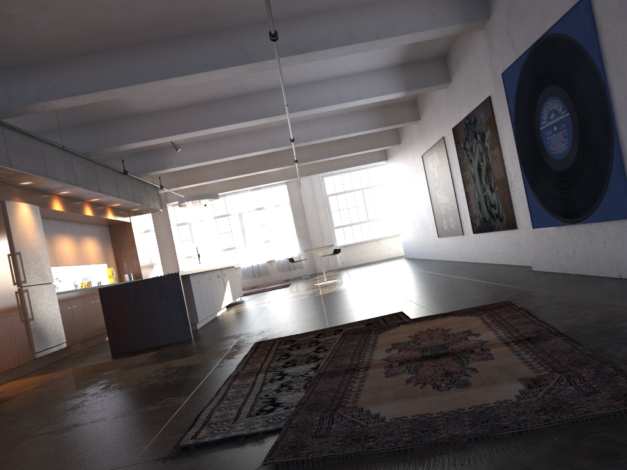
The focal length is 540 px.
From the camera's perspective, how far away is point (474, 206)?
10.3 m

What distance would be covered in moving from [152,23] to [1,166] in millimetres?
2638

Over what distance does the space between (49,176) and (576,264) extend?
24.4ft

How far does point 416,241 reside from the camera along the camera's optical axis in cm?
1667

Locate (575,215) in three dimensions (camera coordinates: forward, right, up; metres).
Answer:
(6.04, 2.66, 0.35)

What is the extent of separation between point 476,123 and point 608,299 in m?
5.46

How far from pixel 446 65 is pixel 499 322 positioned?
7.19m

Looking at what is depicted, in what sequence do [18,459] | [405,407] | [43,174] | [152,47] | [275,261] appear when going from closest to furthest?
[405,407], [18,459], [152,47], [43,174], [275,261]

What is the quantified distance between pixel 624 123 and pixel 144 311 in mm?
6287

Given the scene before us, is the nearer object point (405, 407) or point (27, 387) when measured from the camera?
point (405, 407)

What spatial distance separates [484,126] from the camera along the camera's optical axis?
8.90 metres

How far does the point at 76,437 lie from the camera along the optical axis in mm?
3490

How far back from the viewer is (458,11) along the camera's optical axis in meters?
7.29

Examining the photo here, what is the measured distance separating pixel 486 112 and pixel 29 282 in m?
7.38

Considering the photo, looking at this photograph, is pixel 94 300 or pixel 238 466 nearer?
pixel 238 466

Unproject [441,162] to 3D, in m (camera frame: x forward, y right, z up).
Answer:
(11.93, 2.31, 1.86)

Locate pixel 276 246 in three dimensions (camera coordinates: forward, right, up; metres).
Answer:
(21.28, -2.36, 0.00)

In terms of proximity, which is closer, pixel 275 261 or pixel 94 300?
pixel 94 300

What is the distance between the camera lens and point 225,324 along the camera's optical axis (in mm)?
8807

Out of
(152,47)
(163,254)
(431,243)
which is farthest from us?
(163,254)

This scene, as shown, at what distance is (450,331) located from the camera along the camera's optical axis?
4316 millimetres

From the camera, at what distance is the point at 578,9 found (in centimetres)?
518

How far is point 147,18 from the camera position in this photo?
643cm
